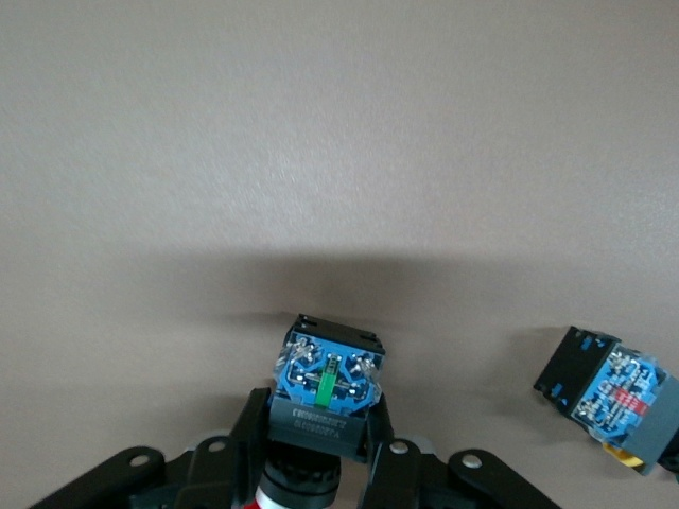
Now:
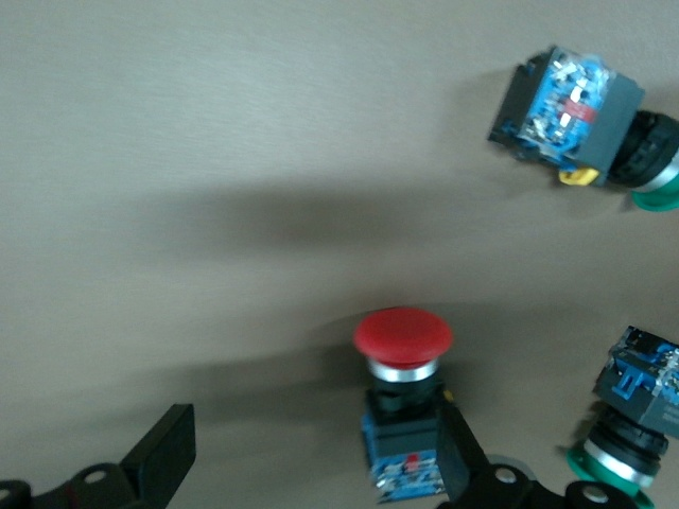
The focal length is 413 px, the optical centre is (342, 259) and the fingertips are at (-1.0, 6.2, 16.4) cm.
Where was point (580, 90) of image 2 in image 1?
[633, 385]
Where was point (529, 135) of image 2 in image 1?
[580, 416]
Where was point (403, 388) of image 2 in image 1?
out of view
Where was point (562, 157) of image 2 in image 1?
[609, 441]
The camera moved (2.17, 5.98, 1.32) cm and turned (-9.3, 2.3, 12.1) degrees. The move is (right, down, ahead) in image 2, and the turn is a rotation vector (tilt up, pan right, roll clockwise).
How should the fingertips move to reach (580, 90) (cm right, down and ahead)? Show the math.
In image 1: (633, 385)
Lens distortion: small
Without the rotation = (633, 385) rotated by (9.3, -2.3, -12.1) degrees = (615, 255)
Parallax in y = 255 - 90 = 165 px
Pixels from centre = 255 - 259 = -4 px
Depth = (focal length * move down - pixels from centre * move ahead) / parallax = (413 * 5.98 - (-4) * 1.32) / 165 = (2469.74 - (-5.28)) / 165 = 2475.02 / 165 = 15.0 cm
Right of the camera ≈ 8.8 cm
Down from the camera ≈ -6.2 cm
From the fingertips = (right, down, depth) - fingertips = (8.8, -6.2, 15.0) - (-1.0, 6.2, 16.4) = (9.8, -12.4, -1.4) cm
If I closed now, would that point be between the fingertips? no
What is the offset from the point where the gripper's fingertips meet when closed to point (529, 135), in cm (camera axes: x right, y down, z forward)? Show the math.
In image 1: (580, 416)
Lens distortion: small
Without the rotation = (580, 416) rotated by (9.3, -2.3, -12.1) degrees = (569, 293)
Parallax in y = 293 - 135 = 158 px
Pixels from centre = 293 - 259 = 34 px
Depth = (focal length * move down - pixels from centre * move ahead) / parallax = (413 * 5.98 - 34 * 1.32) / 158 = (2469.74 - 44.88) / 158 = 2424.86 / 158 = 15.3 cm
Right of the camera = (x - centre x) * depth / focal length = (529 - 342) * 15.3 / 413 = 6.9 cm
Down from the camera = (y - centre y) * depth / focal length = (135 - 259) * 15.3 / 413 = -4.6 cm
From the fingertips = (right, down, depth) - fingertips = (6.9, -4.6, 15.3) - (-1.0, 6.2, 16.4) = (7.9, -10.8, -1.1) cm
If I closed now, would that point be between the fingertips? no
